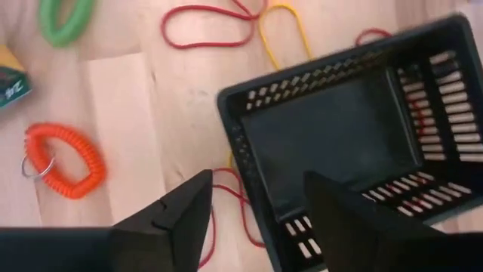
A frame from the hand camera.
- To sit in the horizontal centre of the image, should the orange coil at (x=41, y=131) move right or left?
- right
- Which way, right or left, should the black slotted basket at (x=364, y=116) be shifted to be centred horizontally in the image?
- left
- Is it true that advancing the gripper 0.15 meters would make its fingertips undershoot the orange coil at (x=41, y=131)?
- no
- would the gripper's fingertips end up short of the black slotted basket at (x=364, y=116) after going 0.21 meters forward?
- no
